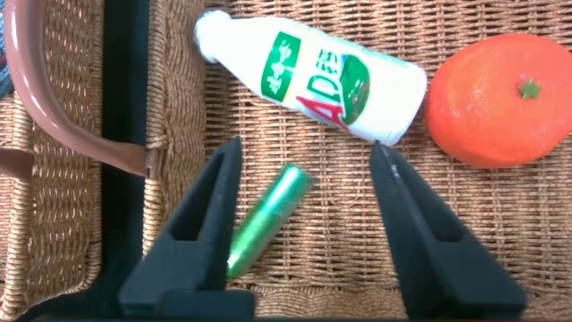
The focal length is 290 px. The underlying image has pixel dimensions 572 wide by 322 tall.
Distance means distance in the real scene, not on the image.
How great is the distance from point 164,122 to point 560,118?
206 mm

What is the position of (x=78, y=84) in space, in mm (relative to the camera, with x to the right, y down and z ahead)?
(-153, -59, 214)

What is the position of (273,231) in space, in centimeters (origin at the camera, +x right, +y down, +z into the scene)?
(-0.8, 4.7, 20.3)

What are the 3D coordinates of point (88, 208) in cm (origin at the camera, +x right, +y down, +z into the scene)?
(-14.9, 3.4, 21.9)

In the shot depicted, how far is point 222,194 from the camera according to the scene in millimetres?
90

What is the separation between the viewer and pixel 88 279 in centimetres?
22.4

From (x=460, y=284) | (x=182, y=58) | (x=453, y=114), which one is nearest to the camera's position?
(x=460, y=284)

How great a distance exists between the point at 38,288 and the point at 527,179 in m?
0.325

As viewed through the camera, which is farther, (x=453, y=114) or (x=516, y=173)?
(x=516, y=173)

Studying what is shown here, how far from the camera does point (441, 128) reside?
0.169 metres

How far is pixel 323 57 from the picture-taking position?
16.2 cm

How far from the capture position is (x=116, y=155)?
0.141 metres

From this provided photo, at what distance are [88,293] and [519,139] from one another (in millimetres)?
314

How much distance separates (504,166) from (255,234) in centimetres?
15.6

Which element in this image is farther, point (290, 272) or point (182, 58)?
point (290, 272)

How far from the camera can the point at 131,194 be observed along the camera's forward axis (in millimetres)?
232

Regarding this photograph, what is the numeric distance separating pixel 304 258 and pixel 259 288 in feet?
0.128

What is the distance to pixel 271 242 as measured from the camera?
0.213 m

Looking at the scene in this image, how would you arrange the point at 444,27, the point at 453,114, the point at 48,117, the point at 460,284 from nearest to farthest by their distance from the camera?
1. the point at 460,284
2. the point at 48,117
3. the point at 453,114
4. the point at 444,27

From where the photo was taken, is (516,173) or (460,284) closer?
(460,284)

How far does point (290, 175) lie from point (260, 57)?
79 mm

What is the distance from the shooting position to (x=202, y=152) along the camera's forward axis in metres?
0.214

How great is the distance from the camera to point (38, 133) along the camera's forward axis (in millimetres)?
179
